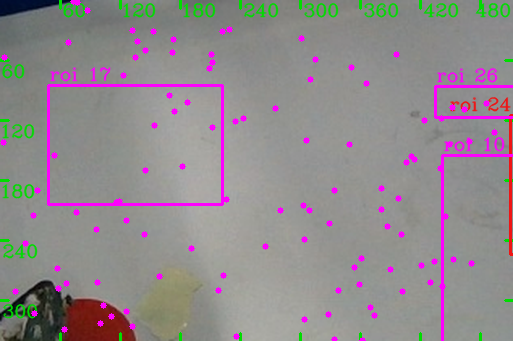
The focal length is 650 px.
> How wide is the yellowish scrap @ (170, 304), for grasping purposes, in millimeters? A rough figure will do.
23
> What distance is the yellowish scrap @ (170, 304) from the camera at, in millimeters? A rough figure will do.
289
